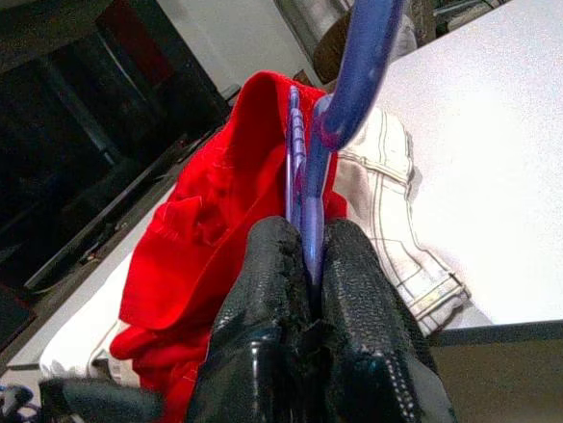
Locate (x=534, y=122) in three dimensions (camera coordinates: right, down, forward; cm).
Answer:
(23.2, -8.1, 35.7)

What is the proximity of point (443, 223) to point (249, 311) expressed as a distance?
291mm

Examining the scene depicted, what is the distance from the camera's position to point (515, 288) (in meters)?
0.235

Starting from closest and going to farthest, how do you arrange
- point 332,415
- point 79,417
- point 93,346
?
point 332,415 < point 79,417 < point 93,346

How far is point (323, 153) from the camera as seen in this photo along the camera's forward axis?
76mm

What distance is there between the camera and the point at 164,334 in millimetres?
267

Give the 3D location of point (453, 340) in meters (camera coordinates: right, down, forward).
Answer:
(0.105, 0.079, 0.240)

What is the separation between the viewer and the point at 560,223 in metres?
0.256

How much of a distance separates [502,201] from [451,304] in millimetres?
114

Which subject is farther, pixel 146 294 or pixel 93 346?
pixel 93 346

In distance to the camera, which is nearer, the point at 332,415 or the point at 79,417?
the point at 332,415

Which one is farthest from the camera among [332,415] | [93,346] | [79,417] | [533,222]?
[93,346]

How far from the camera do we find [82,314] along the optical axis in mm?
622

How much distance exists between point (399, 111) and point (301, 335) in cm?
56.0

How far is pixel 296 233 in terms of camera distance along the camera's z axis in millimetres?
84

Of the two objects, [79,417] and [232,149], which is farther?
[232,149]

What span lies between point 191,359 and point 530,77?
0.448 metres

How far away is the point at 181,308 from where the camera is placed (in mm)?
285

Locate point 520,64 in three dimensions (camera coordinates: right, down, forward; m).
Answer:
(0.287, -0.177, 0.466)

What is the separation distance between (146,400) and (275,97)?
18.5 centimetres

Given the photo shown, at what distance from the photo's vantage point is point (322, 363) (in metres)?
0.064

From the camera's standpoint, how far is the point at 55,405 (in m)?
0.211

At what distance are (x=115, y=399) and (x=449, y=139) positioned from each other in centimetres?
38.8
